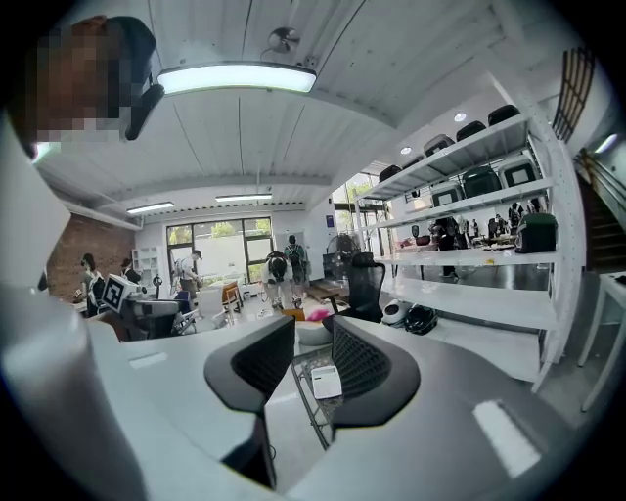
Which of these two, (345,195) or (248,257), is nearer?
(248,257)

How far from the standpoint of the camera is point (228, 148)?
5.779ft

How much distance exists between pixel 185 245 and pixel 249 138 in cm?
390.0

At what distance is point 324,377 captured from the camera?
52.1 centimetres

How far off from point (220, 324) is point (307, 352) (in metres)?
1.499

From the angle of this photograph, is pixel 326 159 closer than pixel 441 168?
No

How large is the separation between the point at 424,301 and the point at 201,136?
3.193 meters

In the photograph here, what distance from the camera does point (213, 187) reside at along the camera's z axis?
2.348 metres

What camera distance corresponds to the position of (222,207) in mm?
3901

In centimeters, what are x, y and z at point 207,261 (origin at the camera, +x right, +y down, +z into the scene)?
(-321.9, 55.9, 382.4)

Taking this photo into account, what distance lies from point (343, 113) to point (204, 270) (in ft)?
16.186

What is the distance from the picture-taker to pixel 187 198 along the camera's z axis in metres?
2.866

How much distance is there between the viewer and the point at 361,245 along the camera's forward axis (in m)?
1.889

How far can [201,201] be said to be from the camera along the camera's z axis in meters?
3.246

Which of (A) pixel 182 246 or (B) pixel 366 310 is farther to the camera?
(A) pixel 182 246

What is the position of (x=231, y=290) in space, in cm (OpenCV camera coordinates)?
(-162.0, 91.1, 254.7)

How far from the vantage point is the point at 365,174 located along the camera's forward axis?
6.771 meters

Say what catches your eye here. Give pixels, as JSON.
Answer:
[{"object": "calculator", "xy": [326, 381]}]
